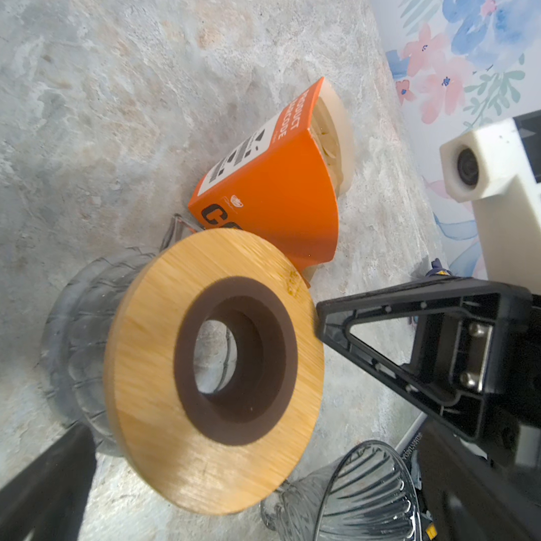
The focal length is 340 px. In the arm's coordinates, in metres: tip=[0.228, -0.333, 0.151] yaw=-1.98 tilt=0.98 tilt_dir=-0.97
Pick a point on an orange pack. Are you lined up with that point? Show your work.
Orange pack: pixel (270, 191)
Going straight down, the gripper lands at: (199, 426)
Error right in the image ≈ 0.061 m
Error up in the image ≈ 0.117 m
Image right, in the arm's axes = (cos(yaw), sin(yaw)) = (cos(-1.98), sin(-1.98)) = (-0.398, -0.917)
Image up, in the arm's axes = (-sin(yaw), cos(yaw)) = (0.917, -0.398)
Move = error right × image right + error up × image up = 0.061 × (-0.398, -0.917) + 0.117 × (0.917, -0.398) = (0.083, -0.103) m
Goal = tip + move = (0.228, -0.333) + (0.083, -0.103) = (0.311, -0.436) m
Distance to move = √(0.083² + (-0.103)²) = 0.132 m
Lined up (within 0.02 m)? 0.132 ≥ 0.02, so no
